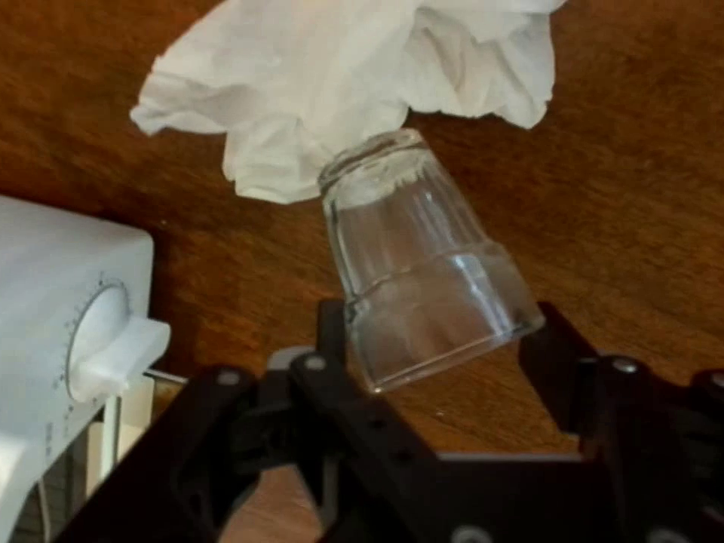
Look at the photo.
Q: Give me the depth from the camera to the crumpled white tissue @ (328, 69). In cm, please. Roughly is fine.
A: The camera is 17 centimetres from the crumpled white tissue @ (328, 69).
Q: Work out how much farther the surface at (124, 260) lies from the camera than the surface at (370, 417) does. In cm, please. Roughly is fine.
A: Approximately 10 centimetres.
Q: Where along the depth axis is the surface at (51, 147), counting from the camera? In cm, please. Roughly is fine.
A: It's roughly 22 centimetres from the lens.
